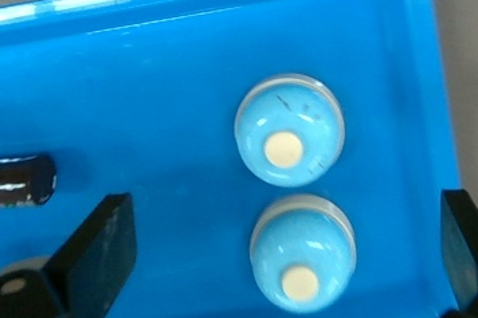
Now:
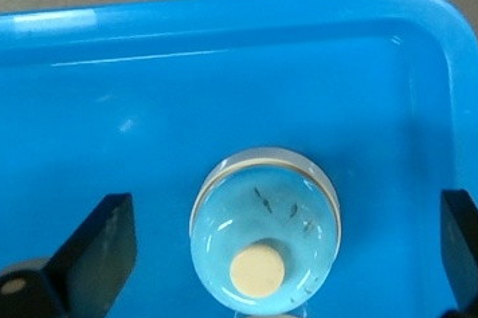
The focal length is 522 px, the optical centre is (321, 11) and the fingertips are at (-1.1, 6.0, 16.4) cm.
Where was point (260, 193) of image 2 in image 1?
[281, 99]
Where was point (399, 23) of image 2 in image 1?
out of view
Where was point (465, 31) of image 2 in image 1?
out of view
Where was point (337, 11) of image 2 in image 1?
out of view
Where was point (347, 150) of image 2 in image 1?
[344, 79]
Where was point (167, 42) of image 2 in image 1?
[191, 4]
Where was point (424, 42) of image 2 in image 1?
out of view
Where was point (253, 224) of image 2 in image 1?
[278, 119]
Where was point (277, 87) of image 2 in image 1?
[288, 30]
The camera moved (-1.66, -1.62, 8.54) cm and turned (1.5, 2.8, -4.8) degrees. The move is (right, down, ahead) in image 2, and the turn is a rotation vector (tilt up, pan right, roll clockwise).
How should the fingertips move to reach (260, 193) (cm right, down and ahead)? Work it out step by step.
In image 1: (281, 99)
Lens distortion: small
With the camera's turn undone = (281, 99) rotated by (-1.5, -2.8, 4.8) degrees = (247, 109)
Shift in y = 109 − 193 = -84 px
Pixels from centre = 109 − 11 = 98 px
Depth = (focal length × move down − pixels from centre × move ahead) / shift = (522 × (-1.62) − 98 × 8.54) / (-84) = (-845.64 − 836.92) / (-84) = -1682.56 / (-84) = 20.0 cm
Right of the camera = (x − centre x) × depth / focal length = (260 − 321) × 20.0 / 522 = -2.3 cm
Down from the camera = (y − centre y) × depth / focal length = (193 − 11) × 20.0 / 522 = 7.0 cm
From the fingertips = (right, down, depth) − fingertips = (-2.3, 7.0, 20.0) − (-1.1, 6.0, 16.4) = (-1.2, 1.0, 3.6) cm
Between the fingers? no
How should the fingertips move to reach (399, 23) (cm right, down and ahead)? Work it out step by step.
In image 1: out of view, so can't triangulate
Estimated depth ≈ 20.2 cm
Right of the camera = (x − centre x) × depth / focal length = (399 − 321) × 20.2 / 522 = 3.0 cm
Down from the camera = (y − centre y) × depth / focal length = (23 − 11) × 20.2 / 522 = 0.5 cm
From the fingertips = (right, down, depth) − fingertips = (3.0, 0.5, 20.2) − (-1.1, 6.0, 16.4) = (4.1, -5.5, 3.8) cm
Between the fingers? no
